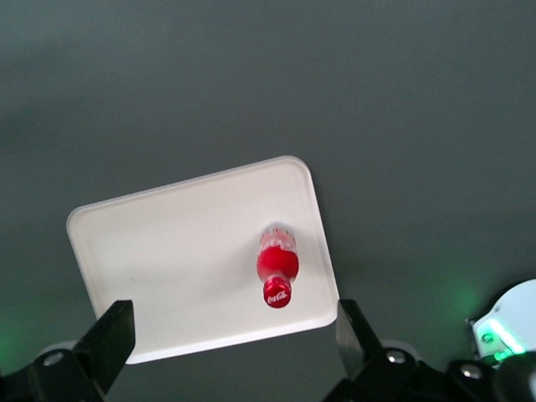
tool tip to the bottle, distance please
(Unit: millimeters) Just the number.
=> 257
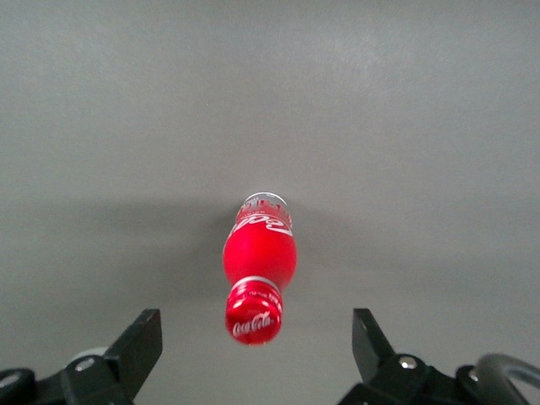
tool tip to the bottle, distance please
(Unit: millimeters) Just the number.
=> 36
